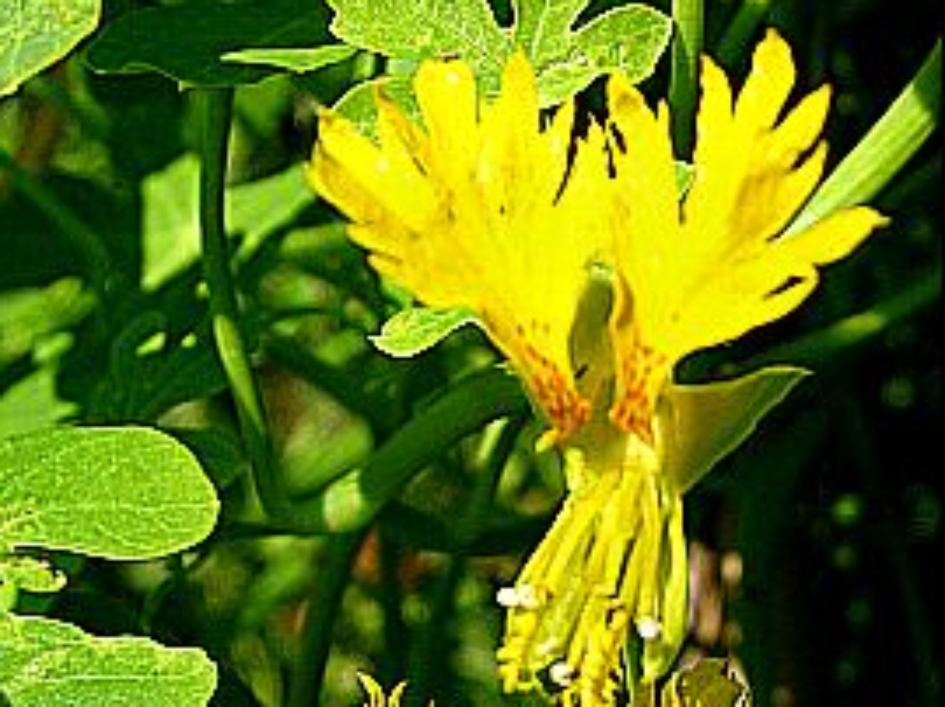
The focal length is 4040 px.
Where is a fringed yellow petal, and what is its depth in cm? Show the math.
Pixel: (715, 222)
Endpoints: (628, 428), (789, 50)
Apparent span = √((789 − 628)² + (428 − 50)²) = 411 px
Actual span ≈ 2.5 cm
Depth = focal length × actual span ÷ apparent span = 4040 × 2.5 ÷ 411 = 24.6 cm
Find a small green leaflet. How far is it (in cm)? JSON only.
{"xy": [456, 1], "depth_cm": 27.5}
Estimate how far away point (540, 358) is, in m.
0.251
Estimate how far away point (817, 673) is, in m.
0.395
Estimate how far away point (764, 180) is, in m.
0.239
